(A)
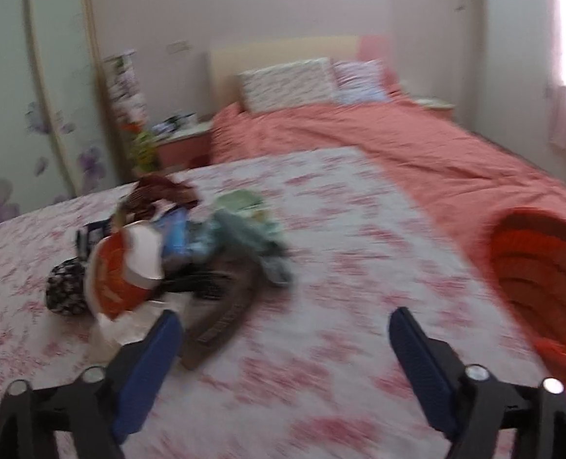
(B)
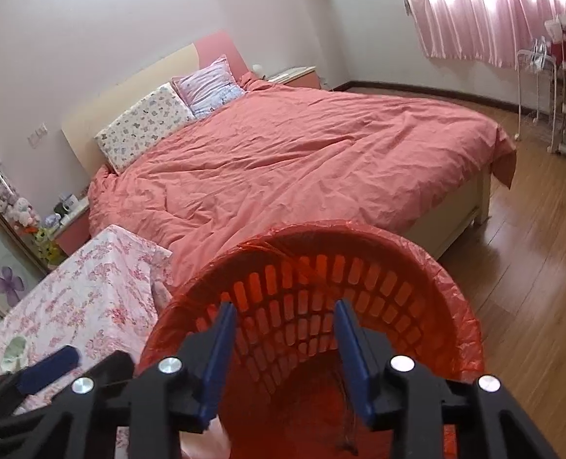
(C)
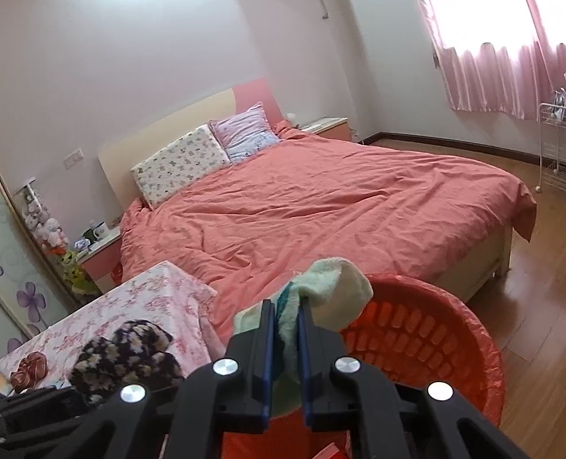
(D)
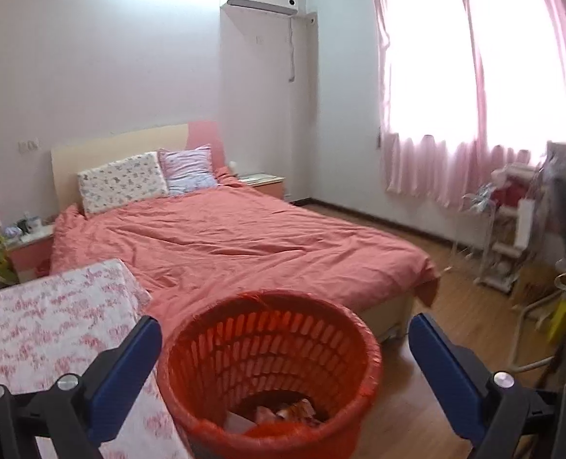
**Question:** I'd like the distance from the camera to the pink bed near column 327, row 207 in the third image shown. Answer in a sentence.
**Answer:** From where the picture was taken, the pink bed near column 327, row 207 in the third image shown is about 1.11 metres away.

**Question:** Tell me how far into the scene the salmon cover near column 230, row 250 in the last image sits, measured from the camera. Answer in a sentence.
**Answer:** The estimated depth of the salmon cover near column 230, row 250 in the last image from the camera is 1.27 metres.

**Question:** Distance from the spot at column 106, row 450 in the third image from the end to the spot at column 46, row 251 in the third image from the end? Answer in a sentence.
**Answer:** The estimated distance from the spot at column 106, row 450 in the third image from the end to the spot at column 46, row 251 in the third image from the end is 2.53 metres.

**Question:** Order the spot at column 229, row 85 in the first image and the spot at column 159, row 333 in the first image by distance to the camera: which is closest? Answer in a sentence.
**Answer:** From the camera's viewpoint, the closer of the spot at column 229, row 85 in the first image and the spot at column 159, row 333 in the first image is the spot at column 159, row 333 in the first image.

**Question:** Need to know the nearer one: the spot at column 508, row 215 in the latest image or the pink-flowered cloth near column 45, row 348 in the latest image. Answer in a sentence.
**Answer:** Of the spot at column 508, row 215 in the latest image and the pink-flowered cloth near column 45, row 348 in the latest image, the shallower in depth is the pink-flowered cloth near column 45, row 348 in the latest image.

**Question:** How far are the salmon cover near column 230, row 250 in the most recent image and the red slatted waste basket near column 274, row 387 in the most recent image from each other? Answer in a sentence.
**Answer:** The salmon cover near column 230, row 250 in the most recent image and the red slatted waste basket near column 274, row 387 in the most recent image are 0.80 metres apart.

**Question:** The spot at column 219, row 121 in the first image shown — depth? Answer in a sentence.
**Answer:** The photo places the spot at column 219, row 121 in the first image shown at a depth of 1.87 metres.

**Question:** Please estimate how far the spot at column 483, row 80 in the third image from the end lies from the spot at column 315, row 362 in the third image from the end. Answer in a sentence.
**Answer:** The estimated distance from the spot at column 315, row 362 in the third image from the end to the spot at column 483, row 80 in the third image from the end is 2.34 metres.

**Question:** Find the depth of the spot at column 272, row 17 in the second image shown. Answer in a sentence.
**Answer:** The spot at column 272, row 17 in the second image shown sits 2.22 metres from the camera.

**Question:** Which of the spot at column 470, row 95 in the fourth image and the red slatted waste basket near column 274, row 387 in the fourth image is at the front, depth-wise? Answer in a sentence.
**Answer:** Between the spot at column 470, row 95 in the fourth image and the red slatted waste basket near column 274, row 387 in the fourth image, the one that comes first in depth is the red slatted waste basket near column 274, row 387 in the fourth image.

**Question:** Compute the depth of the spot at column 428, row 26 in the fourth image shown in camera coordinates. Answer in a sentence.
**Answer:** The spot at column 428, row 26 in the fourth image shown sits 1.83 metres from the camera.

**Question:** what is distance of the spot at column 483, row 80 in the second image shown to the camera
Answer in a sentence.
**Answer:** The distance between the camera and the spot at column 483, row 80 in the second image shown comes out to 1.67 metres.

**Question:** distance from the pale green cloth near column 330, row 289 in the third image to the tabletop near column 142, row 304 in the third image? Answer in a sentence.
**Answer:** Measured point to point, the pale green cloth near column 330, row 289 in the third image and the tabletop near column 142, row 304 in the third image are 0.41 metres apart.

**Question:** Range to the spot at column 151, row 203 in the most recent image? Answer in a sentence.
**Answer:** The scene depth at the spot at column 151, row 203 in the most recent image is 2.02 metres.

